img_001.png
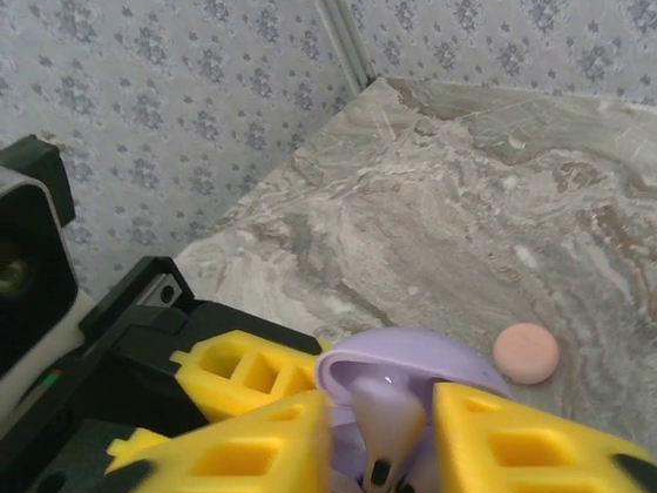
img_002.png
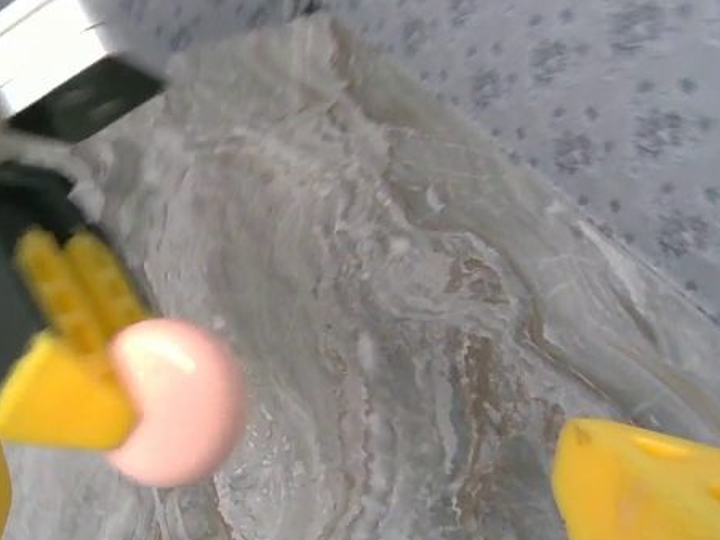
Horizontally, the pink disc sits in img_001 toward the right.
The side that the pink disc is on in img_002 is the left.
